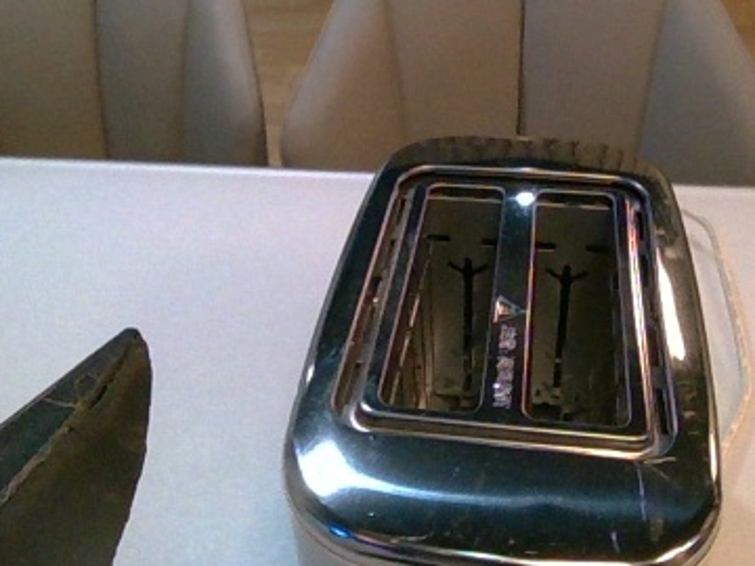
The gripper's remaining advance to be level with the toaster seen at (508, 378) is 15.5 centimetres.
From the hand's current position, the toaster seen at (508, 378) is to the right.
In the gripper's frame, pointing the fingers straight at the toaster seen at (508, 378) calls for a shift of 2.3 centimetres right and 15.0 centimetres down.
